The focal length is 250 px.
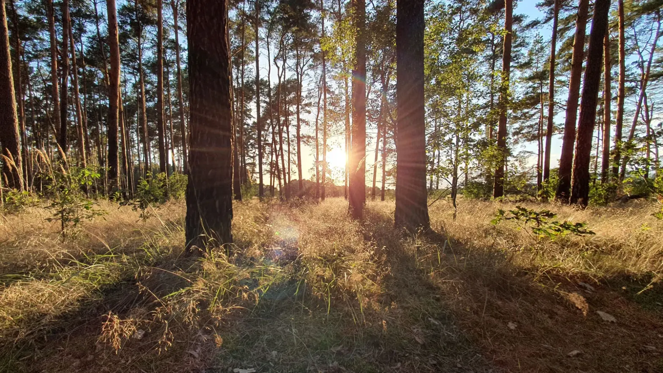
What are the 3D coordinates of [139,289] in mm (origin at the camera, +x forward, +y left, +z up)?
(2328, 1816, -971)

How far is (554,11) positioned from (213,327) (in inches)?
678

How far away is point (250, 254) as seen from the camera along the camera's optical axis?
3.09 metres

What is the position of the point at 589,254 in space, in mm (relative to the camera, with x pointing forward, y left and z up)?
(3385, -3554, -940)

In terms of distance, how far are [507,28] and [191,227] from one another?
42.4 feet

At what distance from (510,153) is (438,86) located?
2.95 meters

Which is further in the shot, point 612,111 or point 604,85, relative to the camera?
point 612,111

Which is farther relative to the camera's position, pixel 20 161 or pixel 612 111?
pixel 612 111

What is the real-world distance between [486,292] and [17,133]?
9653mm

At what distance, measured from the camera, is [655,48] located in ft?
47.4

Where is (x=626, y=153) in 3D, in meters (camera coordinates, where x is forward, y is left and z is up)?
(4.85, -5.81, 0.65)

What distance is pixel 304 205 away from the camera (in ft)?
28.5

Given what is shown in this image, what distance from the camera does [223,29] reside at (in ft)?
10.7

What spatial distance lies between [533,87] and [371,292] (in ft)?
71.8

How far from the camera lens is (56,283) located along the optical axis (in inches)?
92.7

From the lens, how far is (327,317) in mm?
2184

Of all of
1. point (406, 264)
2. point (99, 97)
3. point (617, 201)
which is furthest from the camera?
point (99, 97)

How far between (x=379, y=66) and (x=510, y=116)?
5.26m

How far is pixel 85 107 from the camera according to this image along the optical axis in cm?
1588

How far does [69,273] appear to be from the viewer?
252cm

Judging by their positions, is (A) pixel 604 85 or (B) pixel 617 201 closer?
(B) pixel 617 201

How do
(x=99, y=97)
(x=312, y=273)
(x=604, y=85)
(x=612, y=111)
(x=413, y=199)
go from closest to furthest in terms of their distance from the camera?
1. (x=312, y=273)
2. (x=413, y=199)
3. (x=604, y=85)
4. (x=612, y=111)
5. (x=99, y=97)

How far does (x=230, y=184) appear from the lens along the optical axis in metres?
3.40
